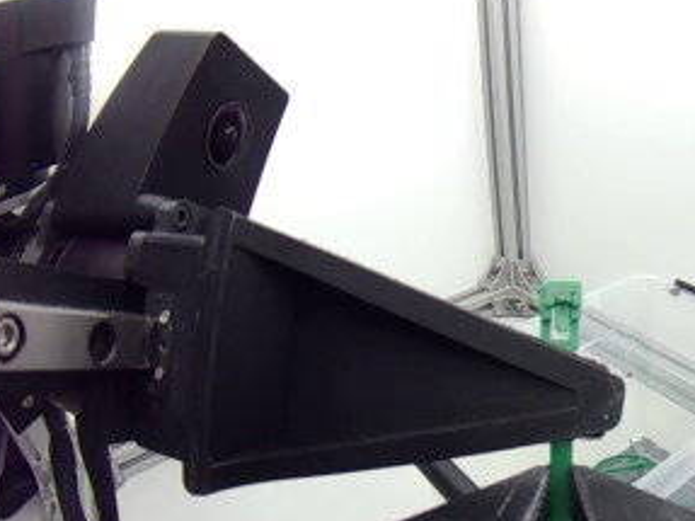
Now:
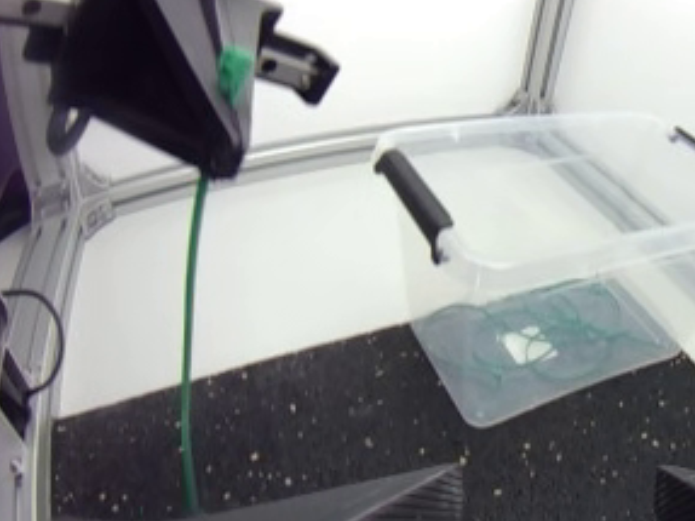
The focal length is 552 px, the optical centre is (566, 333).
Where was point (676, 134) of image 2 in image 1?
[678, 287]
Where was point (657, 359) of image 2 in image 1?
out of view
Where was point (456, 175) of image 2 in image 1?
hidden
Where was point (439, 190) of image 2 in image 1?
hidden
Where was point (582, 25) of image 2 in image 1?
[542, 169]
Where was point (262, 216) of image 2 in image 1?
hidden
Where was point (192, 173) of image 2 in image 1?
hidden
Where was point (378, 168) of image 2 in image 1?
hidden
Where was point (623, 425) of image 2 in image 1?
out of view
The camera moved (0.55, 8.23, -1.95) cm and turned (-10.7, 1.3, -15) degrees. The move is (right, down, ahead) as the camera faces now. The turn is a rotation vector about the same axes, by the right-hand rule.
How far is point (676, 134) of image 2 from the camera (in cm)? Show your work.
In image 1: (678, 287)
Lens distortion: too large to triangulate
Depth by eye ≈ 49.2 cm
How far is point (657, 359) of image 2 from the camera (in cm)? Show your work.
In image 1: out of view, so can't triangulate
Depth by eye ≈ 51.5 cm
